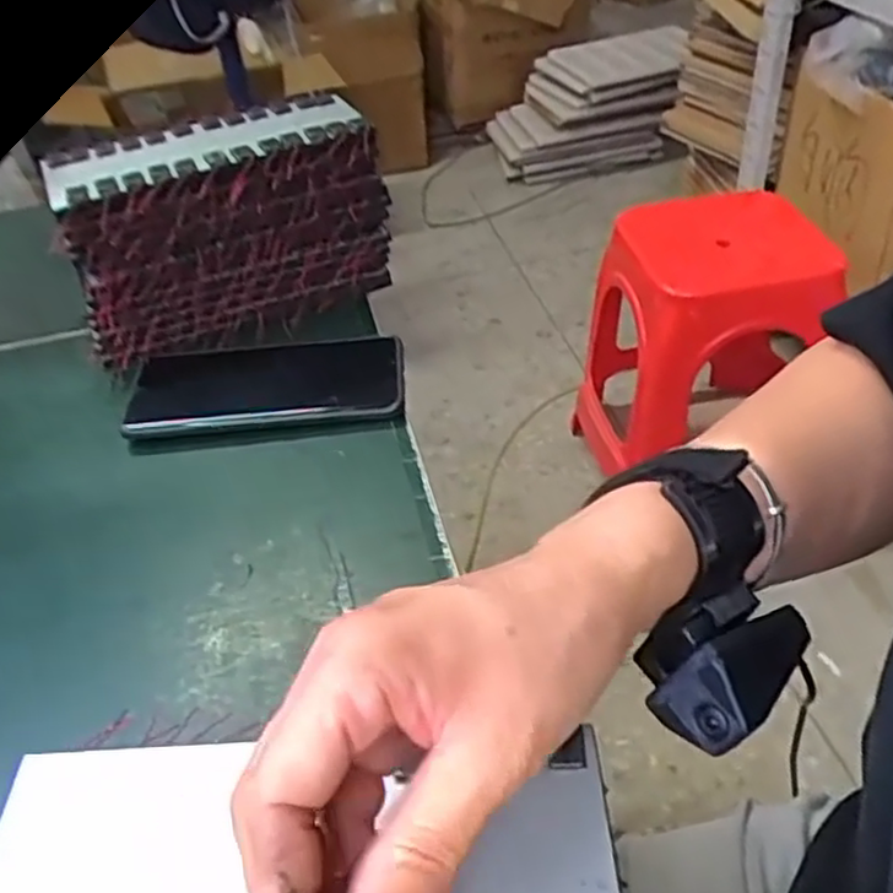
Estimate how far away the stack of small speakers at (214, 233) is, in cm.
56.1
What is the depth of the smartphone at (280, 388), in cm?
51.1
